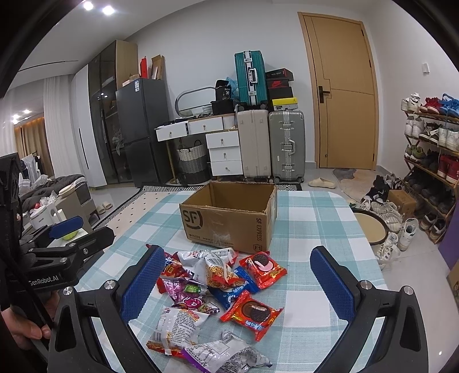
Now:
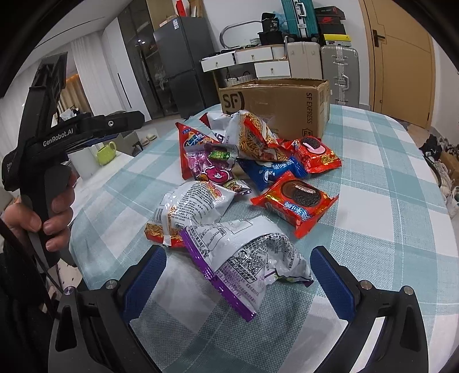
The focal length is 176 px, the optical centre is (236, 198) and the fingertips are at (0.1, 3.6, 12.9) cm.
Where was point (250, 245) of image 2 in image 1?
[230, 358]
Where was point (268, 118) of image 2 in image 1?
[224, 235]
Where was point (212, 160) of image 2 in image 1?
[187, 293]
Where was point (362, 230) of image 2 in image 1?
[304, 324]
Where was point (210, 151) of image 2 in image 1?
[184, 285]
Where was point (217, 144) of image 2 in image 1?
[189, 279]
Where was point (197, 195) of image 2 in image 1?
[183, 323]
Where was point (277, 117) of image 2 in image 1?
[232, 235]
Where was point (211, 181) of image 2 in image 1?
[190, 308]
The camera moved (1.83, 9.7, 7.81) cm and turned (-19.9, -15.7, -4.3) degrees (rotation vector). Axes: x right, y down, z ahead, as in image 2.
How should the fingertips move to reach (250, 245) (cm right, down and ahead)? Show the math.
In image 1: (230, 358)
Lens distortion: too large to triangulate
Estimated depth ≈ 10.6 cm
Right of the camera = (x - centre x) × depth / focal length = (250 - 236) × 10.6 / 176 = 0.8 cm
Down from the camera = (y - centre y) × depth / focal length = (245 - 198) × 10.6 / 176 = 2.8 cm
Offset = (right, down, depth) - fingertips = (0.8, 2.8, 10.6) - (0.1, 3.6, 12.9) = (0.7, -0.8, -2.3) cm
Between the fingers? maybe
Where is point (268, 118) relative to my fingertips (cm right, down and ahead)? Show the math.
In image 1: (224, 235)
Lens distortion: too large to triangulate
Estimated depth ≈ 29.8 cm
Right of the camera ≈ 5.9 cm
Down from the camera ≈ -14.8 cm
Offset = (right, down, depth) - fingertips = (5.9, -14.8, 29.8) - (0.1, 3.6, 12.9) = (5.8, -18.4, 16.9) cm
Between the fingers? no
